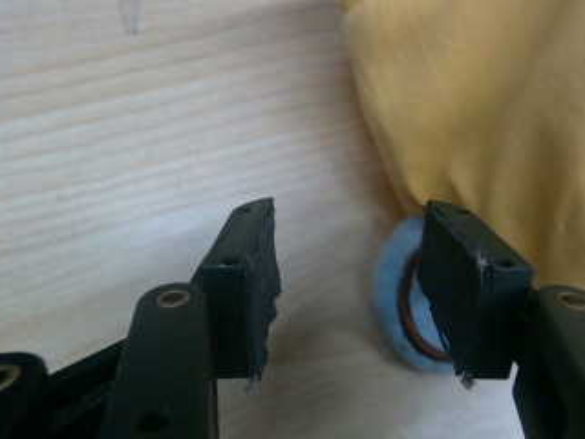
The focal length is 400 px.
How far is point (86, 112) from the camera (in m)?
0.16
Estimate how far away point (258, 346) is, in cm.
8.4
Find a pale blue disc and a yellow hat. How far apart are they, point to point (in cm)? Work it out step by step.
Pale blue disc: at (395, 310), depth ≈ 13.5 cm
Yellow hat: at (545, 138), depth ≈ 11.3 cm
Gap across the image ≈ 6.6 cm
Depth gap = 13.5 − 11.3 = 2.2 cm
Total distance = √(gap across the image² + depth gap²) = √(6.6² + 2.2²) = 7.0 cm
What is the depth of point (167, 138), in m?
0.16
